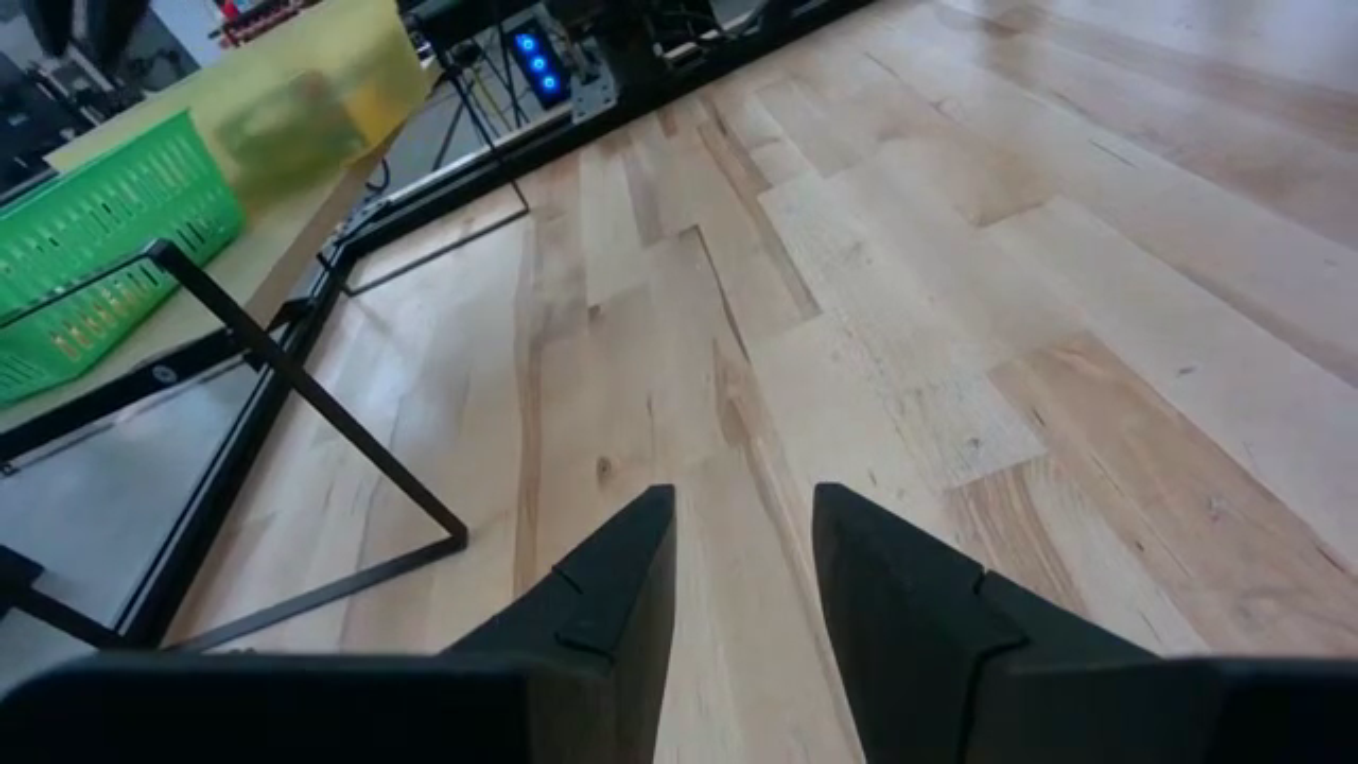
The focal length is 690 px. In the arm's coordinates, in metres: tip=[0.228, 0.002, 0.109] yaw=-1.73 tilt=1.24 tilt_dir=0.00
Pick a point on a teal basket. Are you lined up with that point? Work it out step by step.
Teal basket: at (149, 194)
Where the gripper would land if lowered straight down: below the picture
Error right in the picture ≈ -0.217 m
Error up in the picture ≈ 0.183 m
Picture right, in the arm's axes = (cos(yaw), sin(yaw)) = (cos(-1.73), sin(-1.73)) = (-0.159, -0.987)
Picture up, in the arm's axes = (-sin(yaw), cos(yaw)) = (0.987, -0.159)
Move = error right × picture right + error up × picture up = -0.217 × (-0.159, -0.987) + 0.183 × (0.987, -0.159) = (0.215, 0.185) m
Target = tip + move = (0.228, 0.002) + (0.215, 0.185) = (0.443, 0.187) m
Length of the move = √(0.215² + 0.185²) = 0.284 m
Lined up (within 0.02 m)? 0.284 ≥ 0.02, so no
